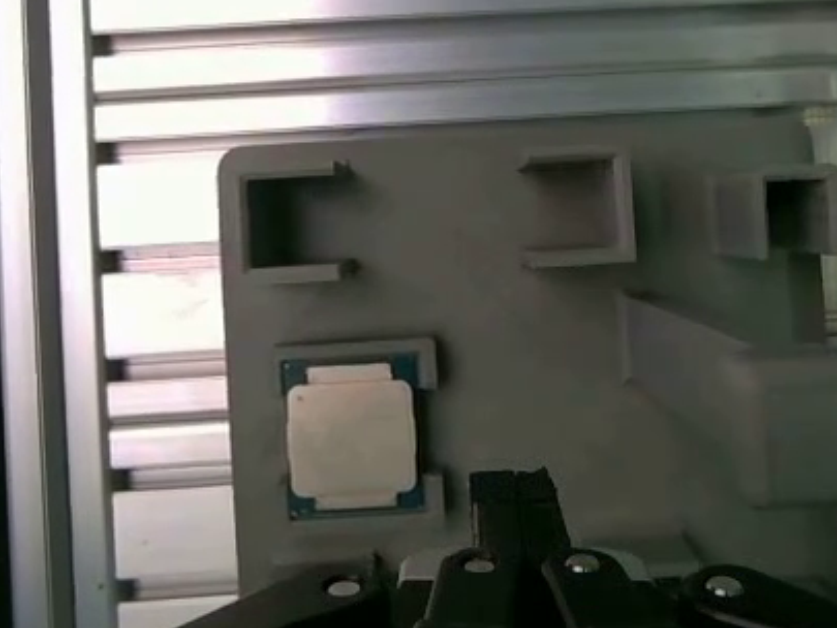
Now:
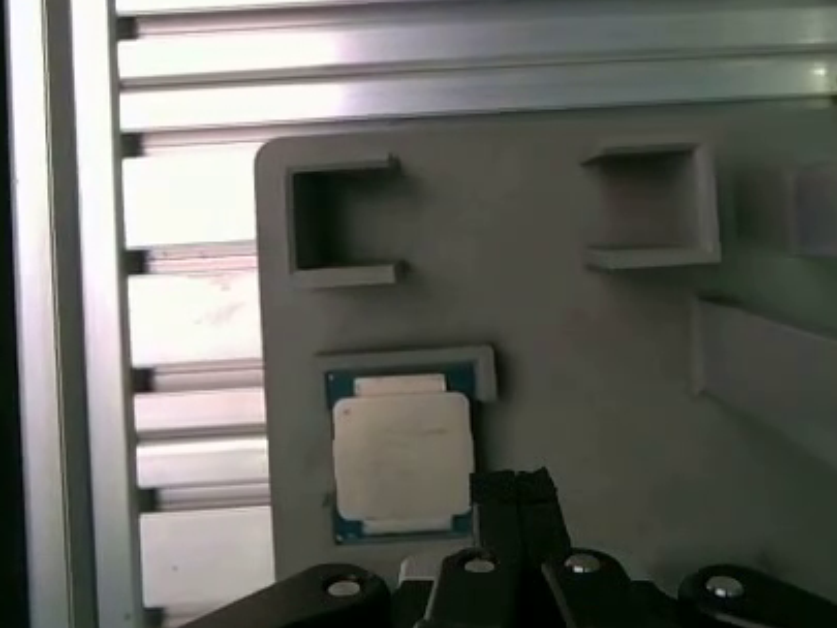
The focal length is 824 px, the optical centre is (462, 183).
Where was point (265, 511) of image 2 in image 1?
[227, 490]
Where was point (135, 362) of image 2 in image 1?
[109, 354]
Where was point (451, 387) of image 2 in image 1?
[396, 375]
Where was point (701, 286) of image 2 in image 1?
[630, 283]
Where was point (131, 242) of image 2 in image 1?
[105, 244]
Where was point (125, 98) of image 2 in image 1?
[99, 110]
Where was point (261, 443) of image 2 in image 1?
[223, 427]
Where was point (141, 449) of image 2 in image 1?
[114, 433]
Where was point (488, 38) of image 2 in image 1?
[435, 54]
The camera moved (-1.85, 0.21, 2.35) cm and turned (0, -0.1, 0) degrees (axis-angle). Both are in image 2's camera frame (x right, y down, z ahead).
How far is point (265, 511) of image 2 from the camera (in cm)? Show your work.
Match in image 1: (227, 490)
Lens distortion: small
Without the rotation = (227, 490) rotated by (0, 0.1, 0) degrees = (229, 490)
Disparity in x = 229 - 265 = -36 px
Pixels from centre = 229 - 462 = -233 px
Depth = (focal length * move right - pixels from centre * move ahead) / disparity = (824 * (-1.85) - (-233) * 2.35) / (-36) = (-1524.4 - (-547.55)) / (-36) = -976.85 / (-36) = 27.1 cm
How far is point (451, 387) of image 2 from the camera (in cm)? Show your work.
Match in image 1: (396, 375)
Lens distortion: small
Without the rotation = (396, 375) rotated by (0, 0.1, 0) degrees = (397, 375)
Disparity in x = 397 - 451 = -54 px
Pixels from centre = 397 - 462 = -65 px
Depth = (focal length * move right - pixels from centre * move ahead) / disparity = (824 * (-1.85) - (-65) * 2.35) / (-54) = (-1524.4 - (-152.75)) / (-54) = -1371.65 / (-54) = 25.4 cm
